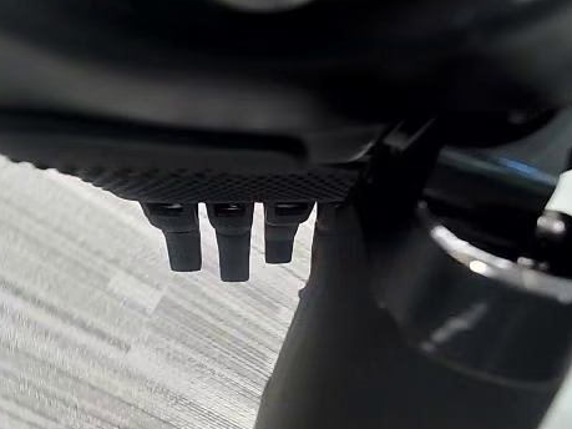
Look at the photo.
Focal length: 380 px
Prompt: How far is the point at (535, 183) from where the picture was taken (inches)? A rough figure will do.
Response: 2

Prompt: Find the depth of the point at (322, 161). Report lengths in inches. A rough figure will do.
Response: 3

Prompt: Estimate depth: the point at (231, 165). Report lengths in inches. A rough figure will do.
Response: 3

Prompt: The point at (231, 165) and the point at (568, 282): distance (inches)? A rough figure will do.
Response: 2

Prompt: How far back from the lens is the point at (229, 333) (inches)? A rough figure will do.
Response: 17

